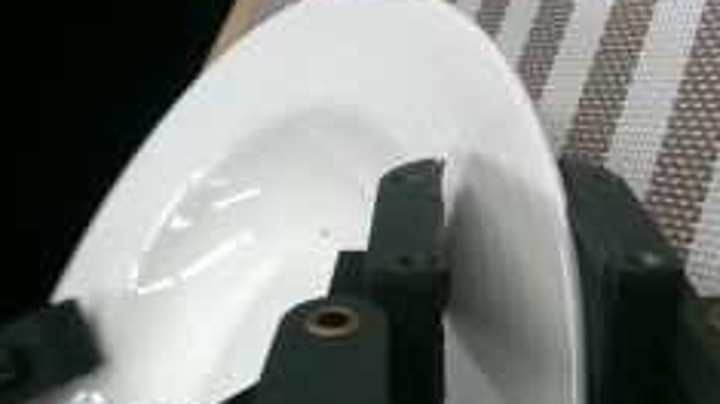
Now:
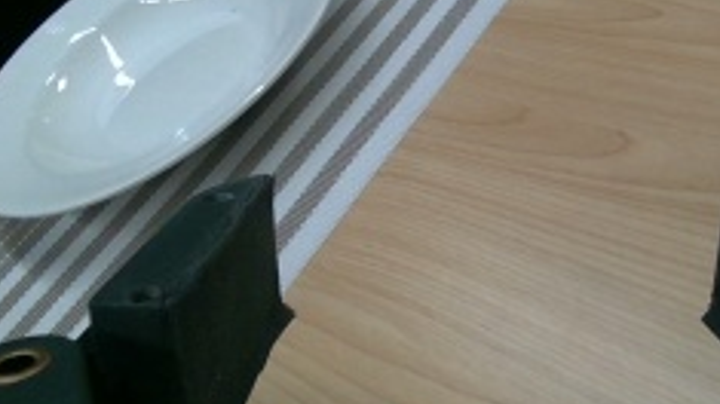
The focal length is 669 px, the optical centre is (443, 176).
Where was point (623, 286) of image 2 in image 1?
out of view
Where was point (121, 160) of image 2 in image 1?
out of view
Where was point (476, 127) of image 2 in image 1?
out of view
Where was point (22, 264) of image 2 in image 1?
out of view
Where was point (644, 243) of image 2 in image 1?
out of view
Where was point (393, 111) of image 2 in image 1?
out of view
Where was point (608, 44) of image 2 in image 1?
out of view
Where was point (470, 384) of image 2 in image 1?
out of view
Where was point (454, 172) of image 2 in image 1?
out of view
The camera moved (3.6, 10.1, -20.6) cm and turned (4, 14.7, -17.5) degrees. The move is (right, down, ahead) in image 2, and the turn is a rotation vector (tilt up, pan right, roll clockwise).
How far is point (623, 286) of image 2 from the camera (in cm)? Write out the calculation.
In image 1: out of view, so can't triangulate
Depth by eye ≈ 19.3 cm
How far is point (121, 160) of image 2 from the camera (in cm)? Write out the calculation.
In image 1: out of view, so can't triangulate
Depth by eye ≈ 31.6 cm
